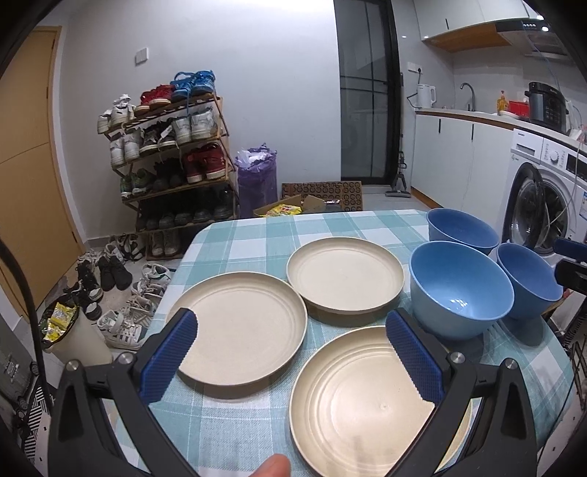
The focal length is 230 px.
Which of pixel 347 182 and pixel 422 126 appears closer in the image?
pixel 347 182

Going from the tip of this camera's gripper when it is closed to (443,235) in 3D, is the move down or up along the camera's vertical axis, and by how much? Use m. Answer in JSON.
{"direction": "up", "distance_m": 0.049}

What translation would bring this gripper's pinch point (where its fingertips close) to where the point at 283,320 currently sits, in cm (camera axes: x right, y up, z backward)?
(-1.1, -6.9, -16.4)

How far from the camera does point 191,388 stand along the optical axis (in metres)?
0.204

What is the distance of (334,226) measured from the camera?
0.539 metres

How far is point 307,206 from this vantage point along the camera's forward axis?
1180 millimetres

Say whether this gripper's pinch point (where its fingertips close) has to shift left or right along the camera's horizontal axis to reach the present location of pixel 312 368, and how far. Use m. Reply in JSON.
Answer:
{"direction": "right", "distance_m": 0.022}

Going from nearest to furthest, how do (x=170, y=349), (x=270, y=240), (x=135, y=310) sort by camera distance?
(x=170, y=349), (x=270, y=240), (x=135, y=310)

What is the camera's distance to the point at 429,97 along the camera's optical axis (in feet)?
4.644

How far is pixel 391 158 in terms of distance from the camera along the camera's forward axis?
189.2 centimetres

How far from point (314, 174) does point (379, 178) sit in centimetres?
103.0

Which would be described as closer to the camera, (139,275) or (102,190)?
(139,275)

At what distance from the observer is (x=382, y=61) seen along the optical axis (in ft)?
4.622

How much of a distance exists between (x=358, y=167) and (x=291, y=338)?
6.521 ft

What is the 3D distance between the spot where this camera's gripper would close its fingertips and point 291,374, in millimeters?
150

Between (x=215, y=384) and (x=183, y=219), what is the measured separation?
1.072 m

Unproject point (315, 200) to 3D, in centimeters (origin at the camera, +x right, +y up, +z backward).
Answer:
(12.1, 22.2, -113.4)

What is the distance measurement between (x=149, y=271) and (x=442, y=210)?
3.837ft

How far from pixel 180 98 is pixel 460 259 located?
114.0cm

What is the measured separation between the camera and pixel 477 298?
9.99 inches

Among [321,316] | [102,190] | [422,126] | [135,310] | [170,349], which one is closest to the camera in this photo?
[170,349]

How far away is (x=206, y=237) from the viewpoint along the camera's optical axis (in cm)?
52.2

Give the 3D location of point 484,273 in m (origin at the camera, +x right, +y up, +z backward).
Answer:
(0.295, -0.046, -0.251)

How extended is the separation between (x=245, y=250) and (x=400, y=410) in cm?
39.7

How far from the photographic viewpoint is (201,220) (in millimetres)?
1102

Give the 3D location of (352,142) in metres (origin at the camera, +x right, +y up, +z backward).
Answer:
(0.545, 0.910, -1.828)

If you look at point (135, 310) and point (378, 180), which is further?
point (378, 180)
